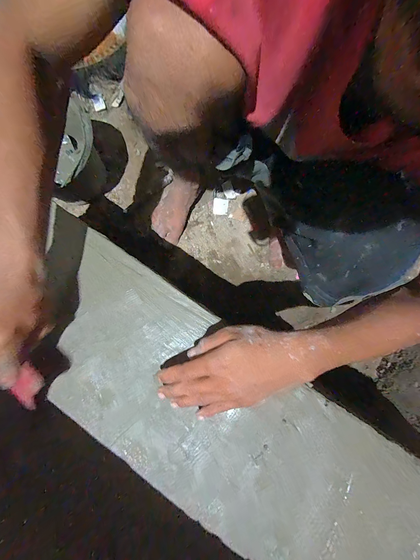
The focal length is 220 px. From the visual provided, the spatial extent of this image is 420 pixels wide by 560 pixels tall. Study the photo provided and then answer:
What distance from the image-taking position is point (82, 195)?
2.033 ft

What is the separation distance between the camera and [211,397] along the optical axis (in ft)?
0.91

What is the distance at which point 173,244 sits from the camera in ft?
2.03

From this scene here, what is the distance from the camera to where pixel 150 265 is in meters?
0.59

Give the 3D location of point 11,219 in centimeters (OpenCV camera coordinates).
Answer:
(-24.1, -7.3, 27.2)

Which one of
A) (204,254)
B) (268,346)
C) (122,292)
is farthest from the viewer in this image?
(204,254)

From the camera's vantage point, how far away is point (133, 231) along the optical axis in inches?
24.59

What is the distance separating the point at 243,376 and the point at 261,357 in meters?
0.03

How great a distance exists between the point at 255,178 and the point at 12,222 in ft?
1.35

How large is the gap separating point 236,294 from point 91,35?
510 mm

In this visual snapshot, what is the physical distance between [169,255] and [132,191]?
24.5 centimetres

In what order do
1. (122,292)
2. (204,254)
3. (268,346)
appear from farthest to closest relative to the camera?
(204,254) > (122,292) > (268,346)

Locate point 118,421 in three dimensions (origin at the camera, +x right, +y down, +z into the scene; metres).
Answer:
(-0.132, 0.203, 0.323)

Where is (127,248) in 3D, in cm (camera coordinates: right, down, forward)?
(-22.3, -8.7, 60.8)

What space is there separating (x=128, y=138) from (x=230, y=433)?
2.609ft

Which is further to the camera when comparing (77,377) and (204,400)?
(77,377)

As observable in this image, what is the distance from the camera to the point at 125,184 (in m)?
0.67

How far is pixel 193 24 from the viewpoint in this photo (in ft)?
0.53

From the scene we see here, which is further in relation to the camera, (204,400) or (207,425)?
(207,425)

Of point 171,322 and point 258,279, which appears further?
point 258,279

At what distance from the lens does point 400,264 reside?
11.30 inches

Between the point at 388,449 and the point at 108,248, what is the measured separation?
0.50 metres

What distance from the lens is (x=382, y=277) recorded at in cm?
29.7
